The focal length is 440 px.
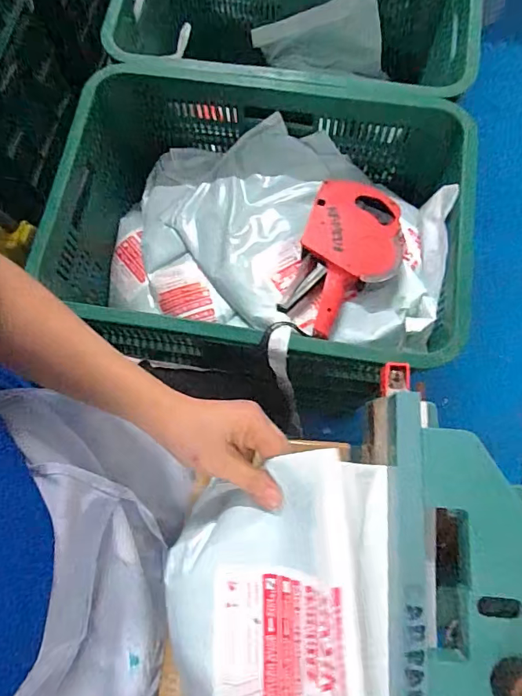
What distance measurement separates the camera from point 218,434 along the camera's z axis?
345mm

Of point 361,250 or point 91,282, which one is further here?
point 91,282

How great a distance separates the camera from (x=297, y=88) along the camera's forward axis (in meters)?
0.59

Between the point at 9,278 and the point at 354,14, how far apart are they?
81.6 centimetres

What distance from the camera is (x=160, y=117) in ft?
2.19

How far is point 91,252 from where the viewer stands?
2.129 feet

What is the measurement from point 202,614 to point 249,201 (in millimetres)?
549

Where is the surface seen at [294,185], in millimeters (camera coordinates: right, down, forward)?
(49, -245, 667)

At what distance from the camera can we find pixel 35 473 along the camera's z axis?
36.0 cm

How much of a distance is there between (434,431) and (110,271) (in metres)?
0.56

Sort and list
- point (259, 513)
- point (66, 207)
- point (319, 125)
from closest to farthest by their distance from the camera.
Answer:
1. point (259, 513)
2. point (66, 207)
3. point (319, 125)

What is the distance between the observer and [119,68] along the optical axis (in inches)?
23.68

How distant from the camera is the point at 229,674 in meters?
0.32

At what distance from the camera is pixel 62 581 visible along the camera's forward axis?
35.1 cm

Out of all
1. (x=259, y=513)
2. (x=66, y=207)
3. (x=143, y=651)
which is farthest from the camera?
(x=66, y=207)

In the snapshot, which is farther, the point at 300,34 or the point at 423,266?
the point at 300,34

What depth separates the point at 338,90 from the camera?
0.59 m

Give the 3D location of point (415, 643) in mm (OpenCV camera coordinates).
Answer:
(98, 188, 281)

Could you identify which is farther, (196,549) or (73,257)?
(73,257)

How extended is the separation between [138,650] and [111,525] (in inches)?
4.80

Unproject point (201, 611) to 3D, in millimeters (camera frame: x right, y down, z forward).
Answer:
(-46, 200, 337)

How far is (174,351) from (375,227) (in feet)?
1.06

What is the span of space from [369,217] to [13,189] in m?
0.70
